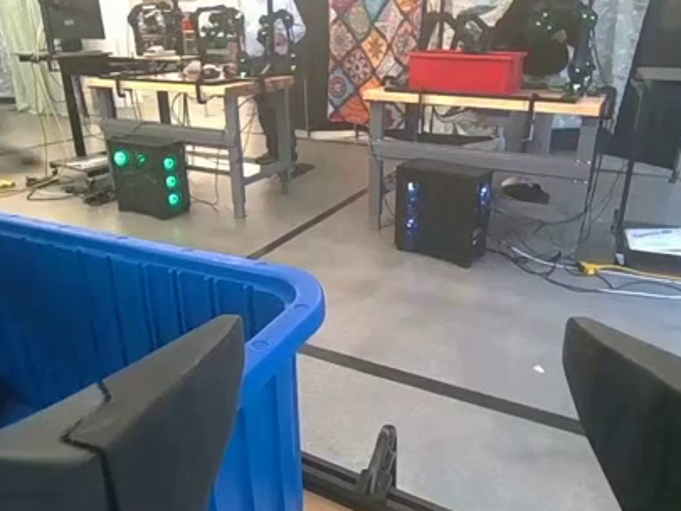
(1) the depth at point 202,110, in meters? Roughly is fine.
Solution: 3.6
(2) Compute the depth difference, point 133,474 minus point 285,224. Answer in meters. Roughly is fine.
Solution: -3.4
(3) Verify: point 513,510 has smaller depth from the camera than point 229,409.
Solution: No
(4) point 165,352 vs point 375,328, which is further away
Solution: point 375,328
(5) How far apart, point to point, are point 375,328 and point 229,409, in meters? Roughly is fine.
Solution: 2.2
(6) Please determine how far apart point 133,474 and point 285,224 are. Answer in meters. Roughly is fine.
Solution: 3.4
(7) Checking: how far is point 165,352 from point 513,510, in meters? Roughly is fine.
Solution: 1.6
